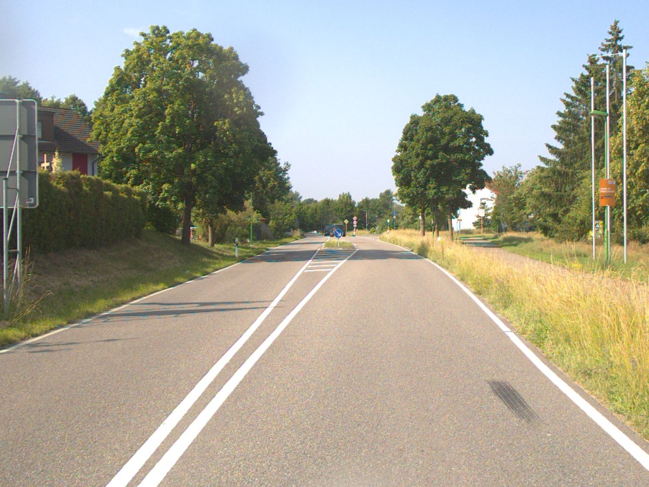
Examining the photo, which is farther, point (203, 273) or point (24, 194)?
point (203, 273)

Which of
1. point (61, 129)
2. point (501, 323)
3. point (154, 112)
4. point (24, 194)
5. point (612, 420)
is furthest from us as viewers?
point (61, 129)

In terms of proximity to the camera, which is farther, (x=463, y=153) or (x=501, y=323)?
(x=463, y=153)

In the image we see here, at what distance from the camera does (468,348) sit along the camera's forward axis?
9.71 meters

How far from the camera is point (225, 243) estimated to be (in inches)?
1977

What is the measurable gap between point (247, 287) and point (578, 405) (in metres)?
13.8

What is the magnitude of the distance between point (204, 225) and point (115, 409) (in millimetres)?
45226

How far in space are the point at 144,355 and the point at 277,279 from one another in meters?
12.9

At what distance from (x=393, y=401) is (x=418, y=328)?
4.94 metres

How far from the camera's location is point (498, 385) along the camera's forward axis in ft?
24.4

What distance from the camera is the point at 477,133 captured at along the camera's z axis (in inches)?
2044

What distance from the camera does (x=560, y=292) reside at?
996 cm

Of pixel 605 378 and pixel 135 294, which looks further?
pixel 135 294

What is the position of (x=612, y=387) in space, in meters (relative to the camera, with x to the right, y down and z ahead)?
(2.72, 1.30, 7.01)

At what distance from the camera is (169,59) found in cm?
3821

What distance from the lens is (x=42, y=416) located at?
6463 millimetres

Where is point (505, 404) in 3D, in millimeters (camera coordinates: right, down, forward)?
(1575, 1339, 6519)

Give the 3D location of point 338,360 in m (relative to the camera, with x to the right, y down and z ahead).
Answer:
(0.16, 1.26, 8.63)

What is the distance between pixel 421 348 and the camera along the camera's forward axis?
9715 mm

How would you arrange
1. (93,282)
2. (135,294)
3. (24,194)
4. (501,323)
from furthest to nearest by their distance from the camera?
(93,282) > (135,294) > (24,194) > (501,323)

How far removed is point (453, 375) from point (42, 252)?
16050mm

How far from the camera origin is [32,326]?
1194 centimetres

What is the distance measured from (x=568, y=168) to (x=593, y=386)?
58044 millimetres
